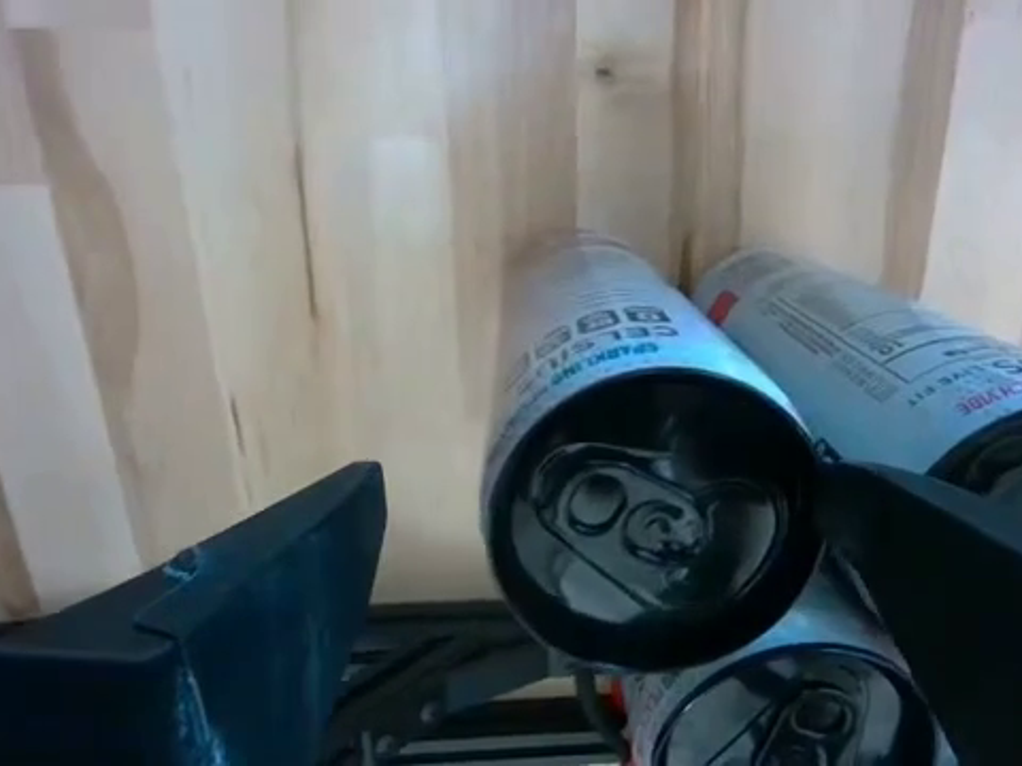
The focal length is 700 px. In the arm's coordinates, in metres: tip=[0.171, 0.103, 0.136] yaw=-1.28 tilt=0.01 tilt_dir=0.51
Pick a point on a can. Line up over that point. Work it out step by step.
Can: pixel (652, 543)
Going straight down, the gripper lands at: (632, 500)
Offset right in the image ≈ 0.003 m
Offset up in the image ≈ -0.007 m
Image right, in the arm's axes = (cos(yaw), sin(yaw)) = (cos(-1.28), sin(-1.28)) = (0.287, -0.958)
Image up, in the arm's axes = (-sin(yaw), cos(yaw)) = (0.958, 0.287)
Move = offset right × image right + offset up × image up = 0.003 × (0.287, -0.958) + (-0.007) × (0.958, 0.287) = (-0.006, -0.005) m
Target = tip + move = (0.171, 0.103) + (-0.006, -0.005) = (0.165, 0.098) m
Distance to move = √((-0.006)² + (-0.005)²) = 0.008 m
Lined up before the move (within 0.02 m)? 0.008 < 0.02, so yes
